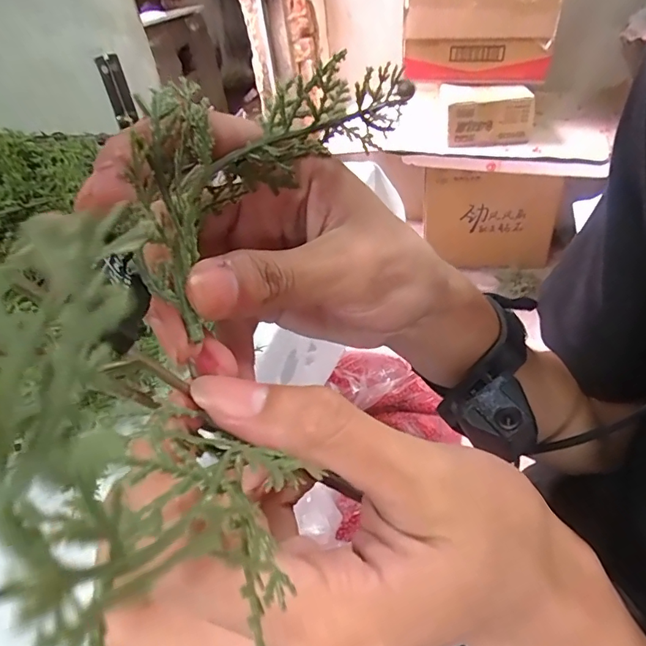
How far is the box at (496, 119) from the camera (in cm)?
128.8
